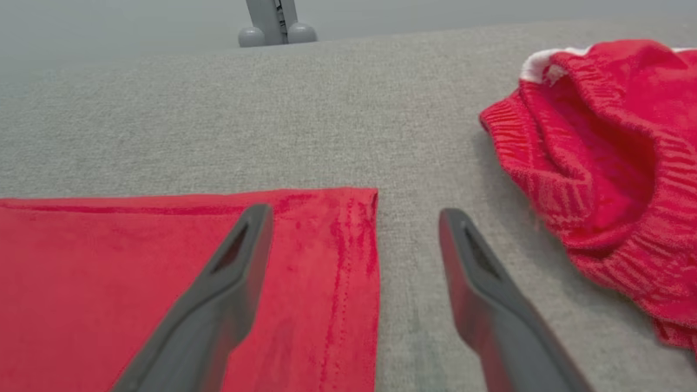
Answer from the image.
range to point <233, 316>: 0.08 m
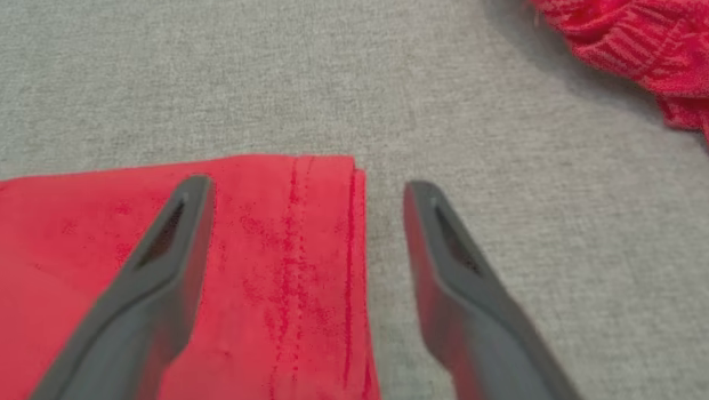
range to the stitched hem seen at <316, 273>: 0.15 m
